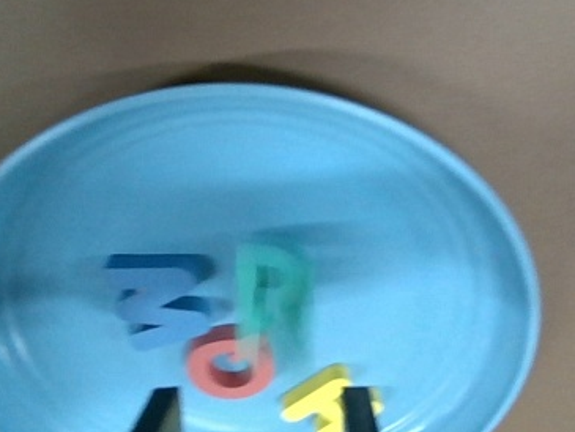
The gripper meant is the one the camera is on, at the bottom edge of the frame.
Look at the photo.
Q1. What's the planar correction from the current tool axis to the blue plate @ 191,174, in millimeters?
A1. left by 23 millimeters; up by 62 millimeters

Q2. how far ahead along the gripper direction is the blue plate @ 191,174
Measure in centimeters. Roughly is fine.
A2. 3 centimeters

